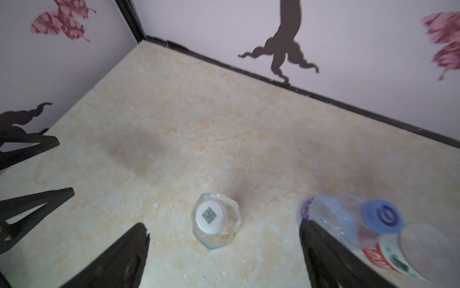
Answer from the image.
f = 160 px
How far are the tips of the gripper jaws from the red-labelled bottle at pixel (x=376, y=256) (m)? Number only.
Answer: 0.319
